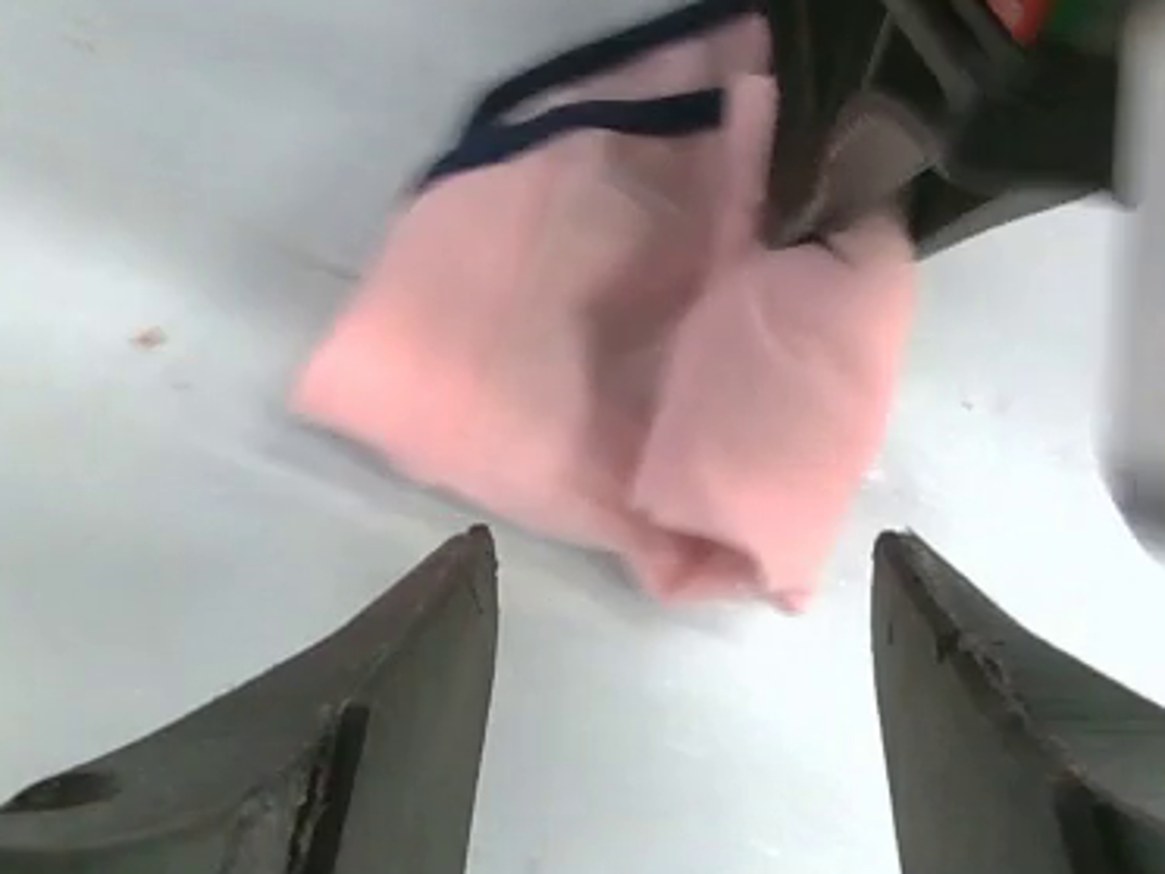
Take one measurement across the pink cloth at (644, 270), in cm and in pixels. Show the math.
Actual size ≈ 8.9 cm
Edges: (437, 171), (892, 389)
Size in the image = √((892 − 437)² + (389 − 171)²) = 505 px
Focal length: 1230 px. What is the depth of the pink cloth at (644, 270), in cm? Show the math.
Distance = focal length × actual size / size in the image = 1230 × 8.9 / 505 = 21.7 cm
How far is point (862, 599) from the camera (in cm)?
23.9
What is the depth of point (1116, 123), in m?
0.118
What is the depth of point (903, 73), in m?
0.142
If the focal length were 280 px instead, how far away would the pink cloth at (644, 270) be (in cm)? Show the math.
Distance = focal length × actual size / size in the image = 280 × 8.9 / 505 = 4.9 cm
